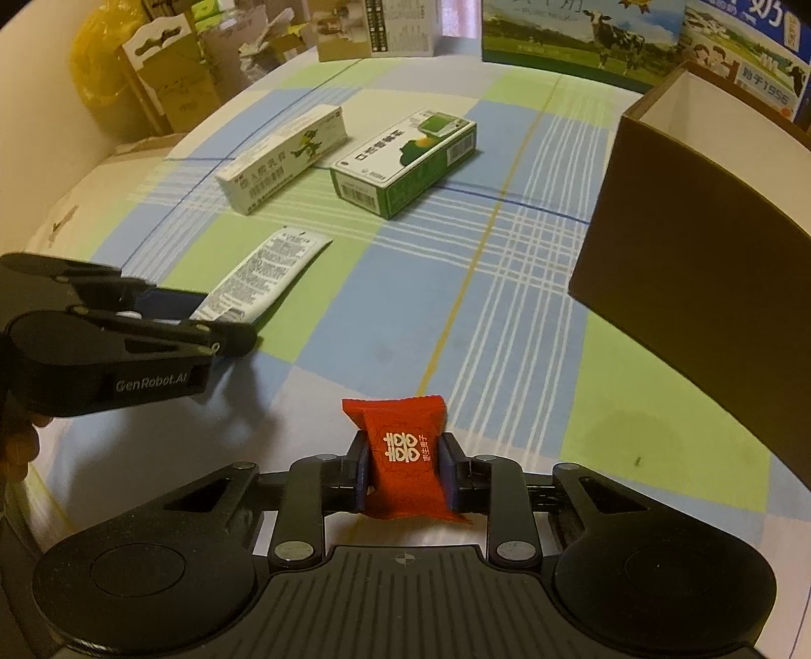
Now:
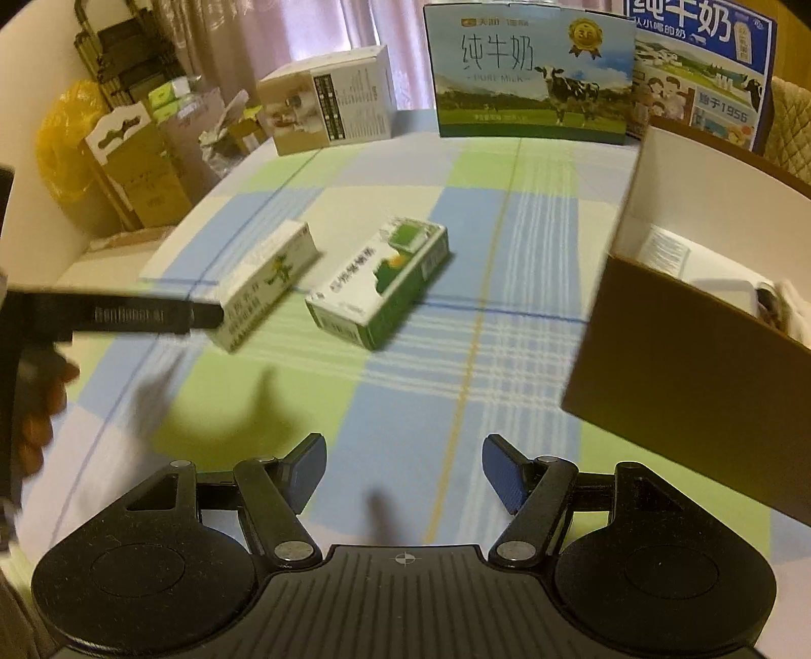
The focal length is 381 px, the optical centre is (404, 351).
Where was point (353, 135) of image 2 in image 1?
[396, 49]
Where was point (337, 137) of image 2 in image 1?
[380, 49]
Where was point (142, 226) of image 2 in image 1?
[171, 131]
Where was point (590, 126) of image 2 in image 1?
[631, 76]
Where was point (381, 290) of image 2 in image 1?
[405, 163]
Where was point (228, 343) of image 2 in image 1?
[246, 206]
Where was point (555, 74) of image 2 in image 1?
[602, 20]
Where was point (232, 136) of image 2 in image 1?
[273, 50]
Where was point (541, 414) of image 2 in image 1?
[548, 296]
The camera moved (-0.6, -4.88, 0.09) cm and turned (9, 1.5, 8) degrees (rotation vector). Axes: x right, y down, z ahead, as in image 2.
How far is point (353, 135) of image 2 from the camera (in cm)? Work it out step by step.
Same point in image 1: (396, 49)
Lens distortion: too large to triangulate
Depth by eye ≈ 49.1 cm
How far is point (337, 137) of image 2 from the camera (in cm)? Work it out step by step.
Same point in image 1: (380, 49)
Lens distortion: too large to triangulate
Depth by eye ≈ 49.4 cm
